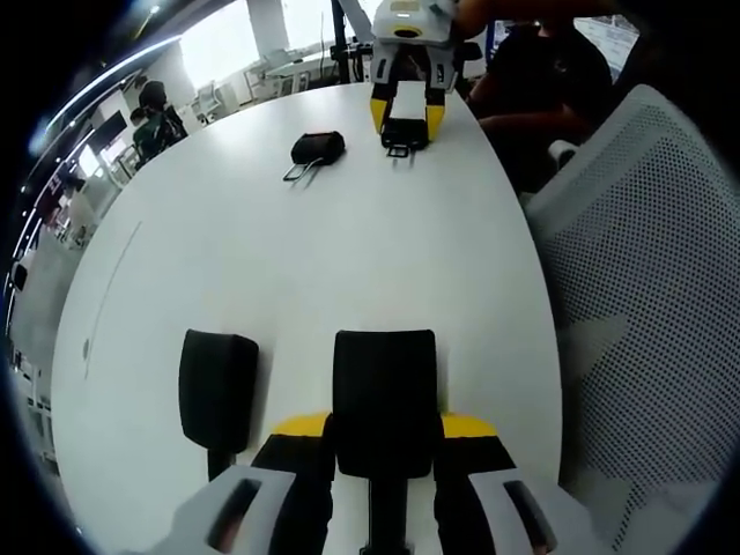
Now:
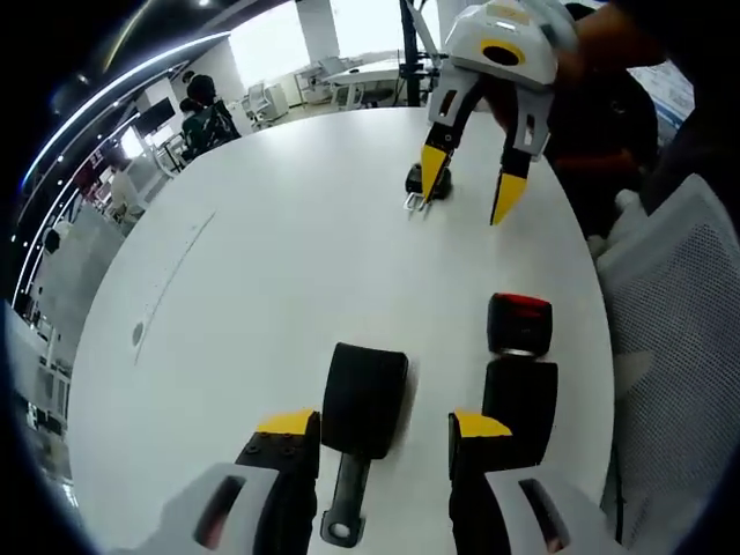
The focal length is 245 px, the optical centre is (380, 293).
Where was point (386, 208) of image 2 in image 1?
[272, 184]
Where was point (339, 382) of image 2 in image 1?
[188, 365]
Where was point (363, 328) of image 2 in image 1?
[229, 310]
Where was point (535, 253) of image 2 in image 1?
[436, 202]
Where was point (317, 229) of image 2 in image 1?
[209, 218]
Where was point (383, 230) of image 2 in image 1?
[263, 206]
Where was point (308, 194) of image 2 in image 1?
[210, 186]
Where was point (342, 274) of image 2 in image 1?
[220, 257]
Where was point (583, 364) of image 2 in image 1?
[509, 334]
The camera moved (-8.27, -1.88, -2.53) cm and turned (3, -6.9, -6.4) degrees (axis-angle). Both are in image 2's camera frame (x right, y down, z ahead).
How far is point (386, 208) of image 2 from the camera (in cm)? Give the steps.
Match in image 1: (272, 184)
Lens distortion: too large to triangulate
Estimated depth ≈ 27.0 cm
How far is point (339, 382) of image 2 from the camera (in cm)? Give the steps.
Match in image 1: (188, 365)
Lens distortion: too large to triangulate
Estimated depth ≈ 14.9 cm
